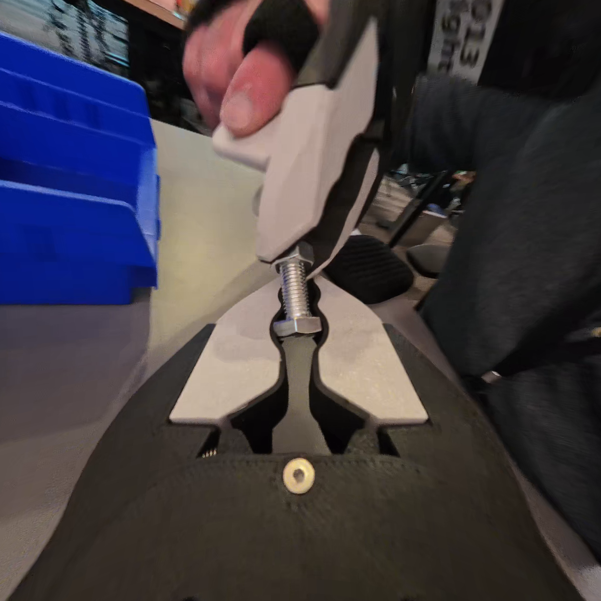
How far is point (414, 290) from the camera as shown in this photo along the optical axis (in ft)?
6.652

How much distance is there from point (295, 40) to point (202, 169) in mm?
374

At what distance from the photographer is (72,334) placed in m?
0.176

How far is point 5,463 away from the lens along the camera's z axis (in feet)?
0.414

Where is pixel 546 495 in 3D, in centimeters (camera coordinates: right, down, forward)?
(24.4, 19.4, 25.1)

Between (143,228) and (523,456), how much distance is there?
41.8 centimetres

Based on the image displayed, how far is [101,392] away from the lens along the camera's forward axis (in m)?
0.161

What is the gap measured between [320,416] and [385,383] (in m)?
0.021

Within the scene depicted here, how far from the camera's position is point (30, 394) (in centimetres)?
14.7

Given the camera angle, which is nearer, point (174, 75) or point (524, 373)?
point (524, 373)

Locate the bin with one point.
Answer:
(74, 195)

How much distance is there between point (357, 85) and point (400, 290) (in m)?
0.331

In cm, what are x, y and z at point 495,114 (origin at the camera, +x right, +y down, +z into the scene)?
(21.7, -20.6, 28.0)

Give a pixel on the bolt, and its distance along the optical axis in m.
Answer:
(294, 292), 0.092 m

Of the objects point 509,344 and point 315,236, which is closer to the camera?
point 315,236

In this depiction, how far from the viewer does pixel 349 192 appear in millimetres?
121

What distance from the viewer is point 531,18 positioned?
10.2 cm

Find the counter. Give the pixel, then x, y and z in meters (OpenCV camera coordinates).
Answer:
[201,201], at (-0.135, -0.135, 0.345)

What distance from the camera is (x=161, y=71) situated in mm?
1294

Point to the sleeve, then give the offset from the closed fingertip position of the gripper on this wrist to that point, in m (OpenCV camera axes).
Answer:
(520, 227), offset (0.223, -0.063, 0.113)

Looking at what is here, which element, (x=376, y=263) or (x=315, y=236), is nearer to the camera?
(x=315, y=236)
